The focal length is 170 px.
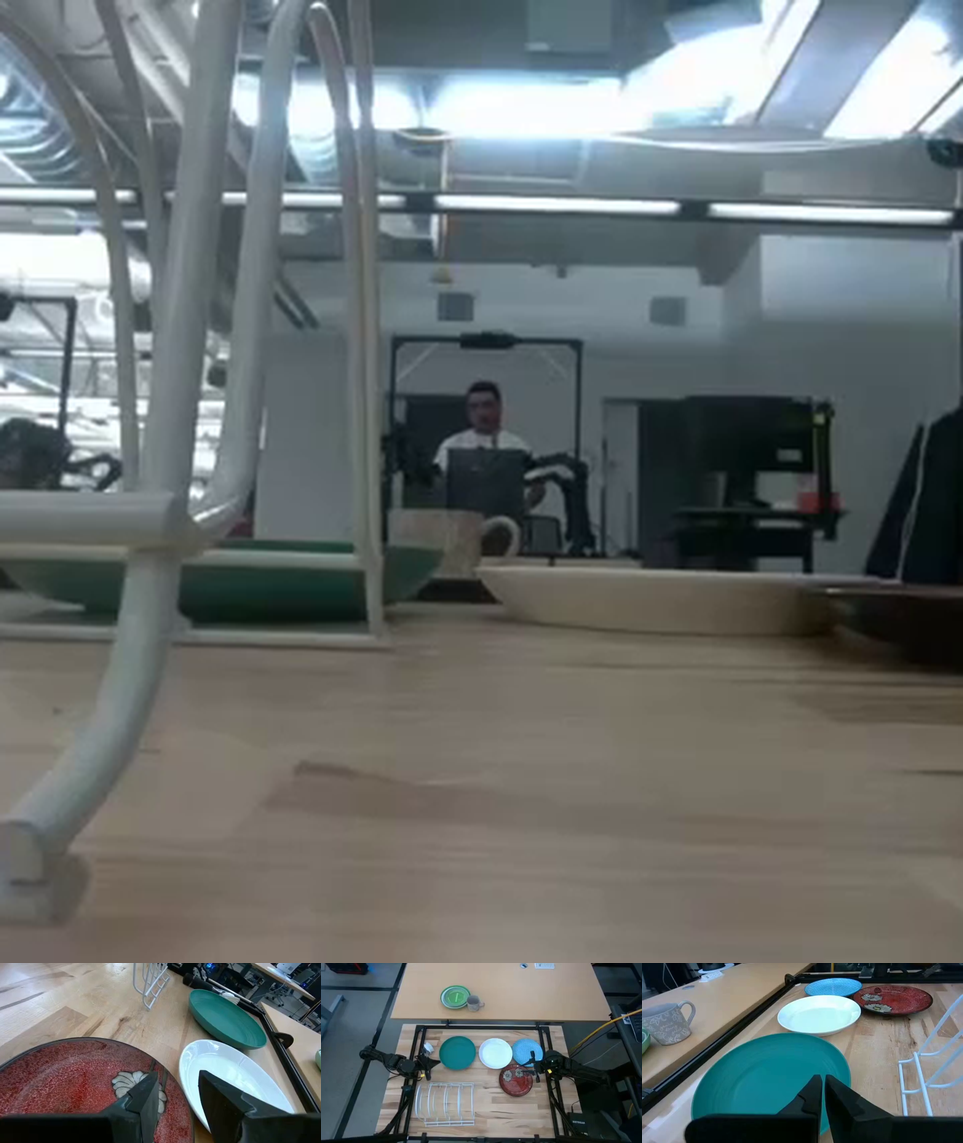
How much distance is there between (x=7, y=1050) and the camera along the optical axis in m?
0.209

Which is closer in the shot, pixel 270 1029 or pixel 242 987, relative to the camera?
pixel 270 1029

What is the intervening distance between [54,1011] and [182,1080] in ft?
0.781

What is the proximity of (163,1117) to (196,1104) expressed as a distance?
0.058 meters

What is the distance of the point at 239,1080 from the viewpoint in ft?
1.141

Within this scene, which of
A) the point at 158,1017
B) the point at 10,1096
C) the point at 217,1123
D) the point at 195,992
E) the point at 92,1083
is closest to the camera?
the point at 217,1123

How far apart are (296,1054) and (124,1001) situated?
0.626 metres

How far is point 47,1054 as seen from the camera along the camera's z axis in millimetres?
194

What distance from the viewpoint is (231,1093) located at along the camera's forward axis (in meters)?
0.074

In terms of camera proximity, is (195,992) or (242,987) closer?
(195,992)

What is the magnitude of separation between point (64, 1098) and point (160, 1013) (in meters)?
0.286

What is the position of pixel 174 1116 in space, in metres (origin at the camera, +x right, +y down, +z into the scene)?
(0.017, 0.079, 0.209)

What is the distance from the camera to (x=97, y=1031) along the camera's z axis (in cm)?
29.1

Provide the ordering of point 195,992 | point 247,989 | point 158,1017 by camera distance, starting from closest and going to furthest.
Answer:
point 158,1017 < point 195,992 < point 247,989

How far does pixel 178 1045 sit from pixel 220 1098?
28.2cm

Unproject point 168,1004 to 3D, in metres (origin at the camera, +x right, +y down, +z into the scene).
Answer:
(0.023, -0.132, 0.462)

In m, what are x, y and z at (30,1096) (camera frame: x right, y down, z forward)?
(-0.133, 0.044, 0.172)

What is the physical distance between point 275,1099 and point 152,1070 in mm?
256

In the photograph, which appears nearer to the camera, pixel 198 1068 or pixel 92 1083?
pixel 92 1083

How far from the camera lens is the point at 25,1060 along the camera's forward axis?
0.581 feet

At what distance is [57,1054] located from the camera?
202mm

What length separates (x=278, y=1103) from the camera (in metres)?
0.315

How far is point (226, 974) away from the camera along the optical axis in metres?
2.295
